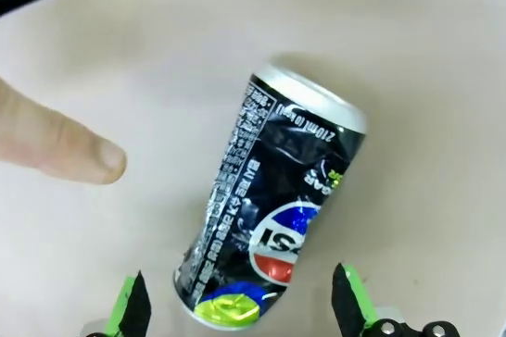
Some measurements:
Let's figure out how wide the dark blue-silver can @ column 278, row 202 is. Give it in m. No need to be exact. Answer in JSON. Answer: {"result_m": 0.04}
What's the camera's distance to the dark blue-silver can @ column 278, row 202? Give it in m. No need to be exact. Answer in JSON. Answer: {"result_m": 0.13}
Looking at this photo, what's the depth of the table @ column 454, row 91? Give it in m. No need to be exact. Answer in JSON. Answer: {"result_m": 0.14}
